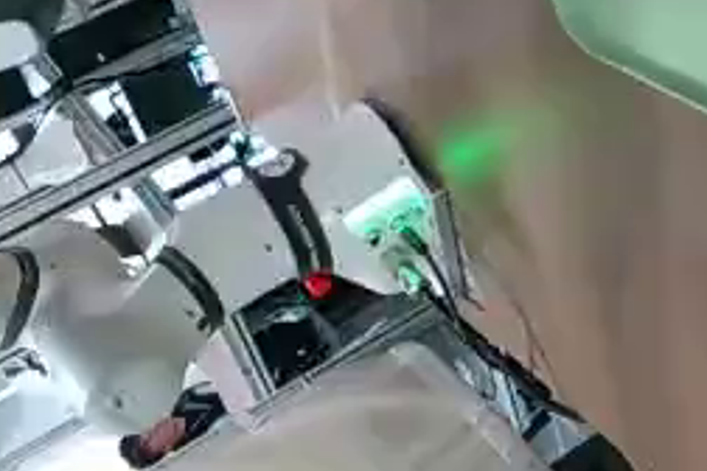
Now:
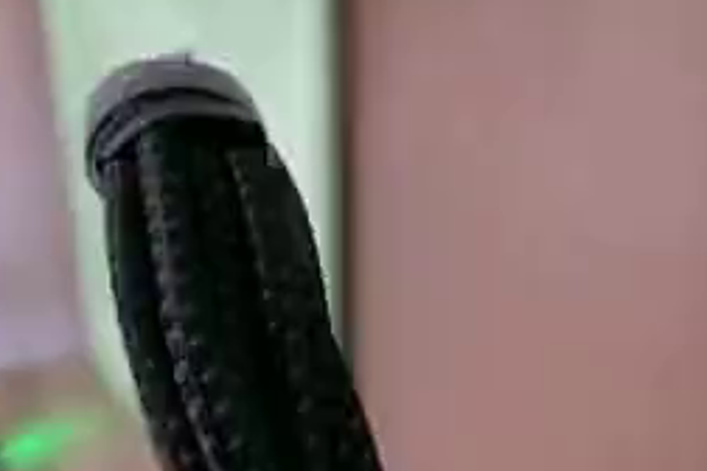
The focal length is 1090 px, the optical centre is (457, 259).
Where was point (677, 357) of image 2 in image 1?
out of view
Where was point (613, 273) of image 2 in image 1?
out of view
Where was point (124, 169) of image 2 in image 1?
moved
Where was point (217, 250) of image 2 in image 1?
moved
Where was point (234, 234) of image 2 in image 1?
moved
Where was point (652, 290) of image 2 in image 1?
out of view
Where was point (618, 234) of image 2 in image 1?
out of view
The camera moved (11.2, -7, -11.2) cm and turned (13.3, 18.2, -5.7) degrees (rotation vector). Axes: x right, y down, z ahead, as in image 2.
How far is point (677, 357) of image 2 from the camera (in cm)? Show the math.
Same point in image 1: out of view, so can't triangulate
Depth by eye ≈ 40.5 cm
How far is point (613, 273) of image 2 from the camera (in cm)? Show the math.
Same point in image 1: out of view, so can't triangulate
Depth by eye ≈ 41.5 cm
